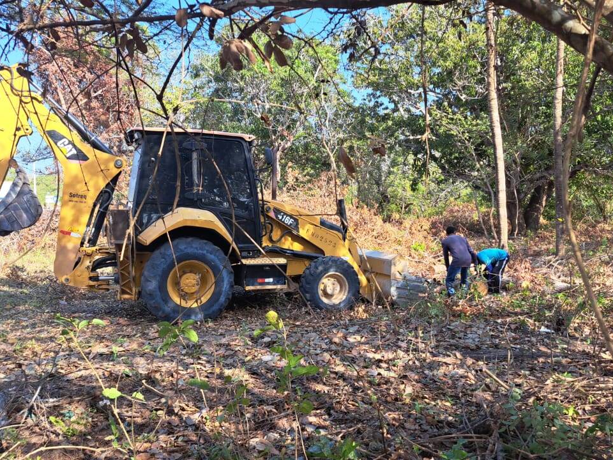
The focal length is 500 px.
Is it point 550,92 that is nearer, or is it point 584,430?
point 584,430

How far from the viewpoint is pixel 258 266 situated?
6538mm

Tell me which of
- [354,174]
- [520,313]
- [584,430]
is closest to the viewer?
[354,174]

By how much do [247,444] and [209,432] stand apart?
0.36 metres

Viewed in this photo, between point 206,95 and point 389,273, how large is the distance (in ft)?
49.5

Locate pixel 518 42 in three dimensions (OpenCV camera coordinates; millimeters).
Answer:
(5726, -5058, 13512)

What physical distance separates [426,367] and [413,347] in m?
0.54

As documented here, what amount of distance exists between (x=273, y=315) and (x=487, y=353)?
270 centimetres

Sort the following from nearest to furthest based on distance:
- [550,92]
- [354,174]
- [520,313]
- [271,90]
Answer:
[354,174] < [520,313] < [550,92] < [271,90]

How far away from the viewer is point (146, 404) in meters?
3.41

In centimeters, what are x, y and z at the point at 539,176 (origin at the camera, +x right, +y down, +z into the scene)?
(693, -161, 1493)

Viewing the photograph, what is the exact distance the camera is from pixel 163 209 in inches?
248

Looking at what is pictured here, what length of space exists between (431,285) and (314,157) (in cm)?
1393

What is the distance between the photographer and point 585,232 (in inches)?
632

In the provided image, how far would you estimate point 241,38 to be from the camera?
1.83 metres

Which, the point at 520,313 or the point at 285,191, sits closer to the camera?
the point at 520,313

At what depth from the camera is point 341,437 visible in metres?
2.89

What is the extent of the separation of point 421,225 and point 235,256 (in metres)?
11.7

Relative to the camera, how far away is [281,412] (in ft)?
10.8

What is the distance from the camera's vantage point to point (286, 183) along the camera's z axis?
19.6 metres

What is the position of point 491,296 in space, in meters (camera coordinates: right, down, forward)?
(2.57, 0.92, 6.93)

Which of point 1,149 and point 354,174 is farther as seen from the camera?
point 1,149

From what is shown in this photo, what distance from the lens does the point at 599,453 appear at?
236cm
